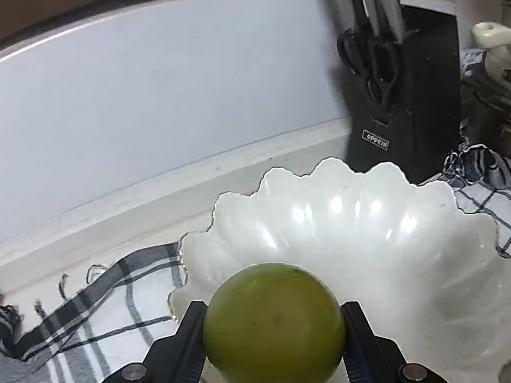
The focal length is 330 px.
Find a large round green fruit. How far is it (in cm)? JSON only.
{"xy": [274, 332], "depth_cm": 9.1}
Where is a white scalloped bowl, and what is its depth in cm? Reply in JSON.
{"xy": [390, 236], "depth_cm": 33.2}
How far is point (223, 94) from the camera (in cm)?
34.6
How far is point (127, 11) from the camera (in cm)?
24.4
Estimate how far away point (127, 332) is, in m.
0.28
